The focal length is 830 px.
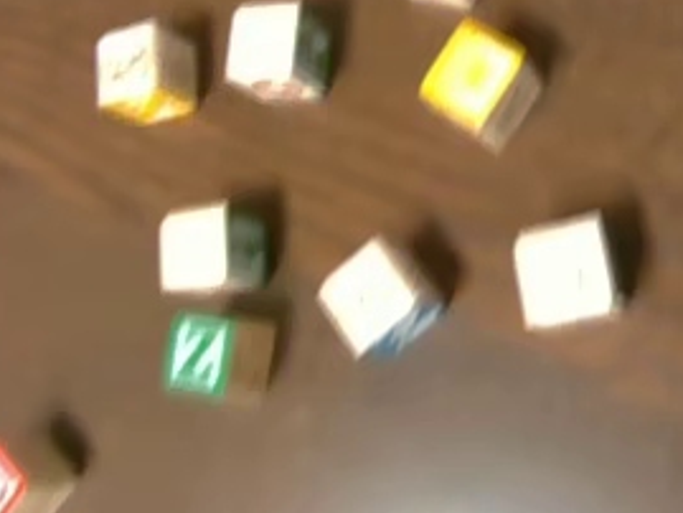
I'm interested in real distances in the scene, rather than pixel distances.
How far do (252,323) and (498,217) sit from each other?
110mm

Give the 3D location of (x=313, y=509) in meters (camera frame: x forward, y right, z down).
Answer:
(0.338, -0.010, 0.103)

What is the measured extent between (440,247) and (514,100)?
0.065 m

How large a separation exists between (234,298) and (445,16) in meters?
0.149

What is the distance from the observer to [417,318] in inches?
12.23

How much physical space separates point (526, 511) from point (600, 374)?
5.8 centimetres

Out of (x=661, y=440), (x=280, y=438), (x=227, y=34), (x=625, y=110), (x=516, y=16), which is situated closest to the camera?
(x=661, y=440)

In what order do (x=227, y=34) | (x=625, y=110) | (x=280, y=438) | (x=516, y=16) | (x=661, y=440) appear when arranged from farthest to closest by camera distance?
(x=227, y=34) → (x=280, y=438) → (x=516, y=16) → (x=625, y=110) → (x=661, y=440)

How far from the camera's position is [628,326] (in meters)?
0.288

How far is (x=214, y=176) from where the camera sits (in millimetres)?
384

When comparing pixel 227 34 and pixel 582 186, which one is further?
pixel 227 34

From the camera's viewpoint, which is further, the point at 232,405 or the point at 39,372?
the point at 39,372

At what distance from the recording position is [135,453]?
0.382 meters

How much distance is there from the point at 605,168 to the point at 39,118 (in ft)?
0.926

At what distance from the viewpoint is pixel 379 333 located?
30.2cm

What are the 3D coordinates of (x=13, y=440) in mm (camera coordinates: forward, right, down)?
(416, -151, 87)

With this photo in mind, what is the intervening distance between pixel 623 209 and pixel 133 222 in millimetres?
225

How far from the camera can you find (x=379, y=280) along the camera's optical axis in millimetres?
305

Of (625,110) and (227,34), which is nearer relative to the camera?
(625,110)

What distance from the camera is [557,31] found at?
31.8cm

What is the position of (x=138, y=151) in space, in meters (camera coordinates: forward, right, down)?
(0.406, -0.091, -0.048)

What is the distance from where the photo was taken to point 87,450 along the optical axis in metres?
0.395

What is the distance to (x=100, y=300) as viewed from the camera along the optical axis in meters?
0.404
